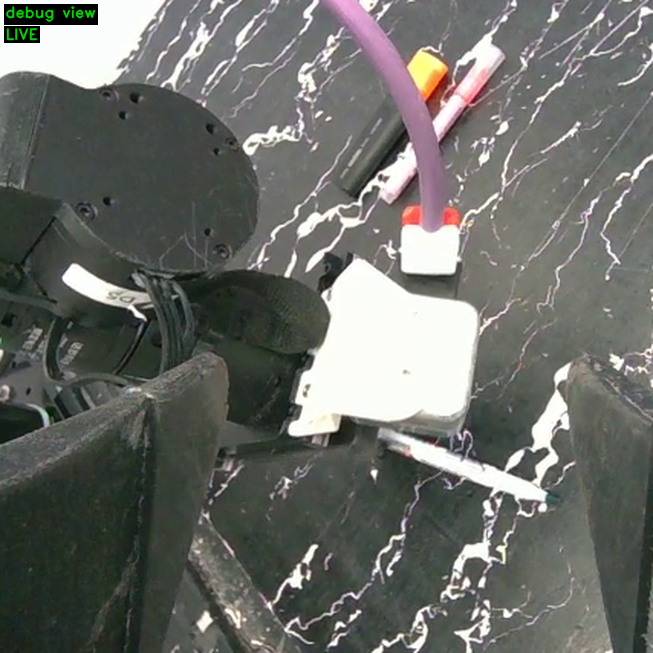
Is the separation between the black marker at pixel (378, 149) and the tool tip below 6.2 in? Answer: No
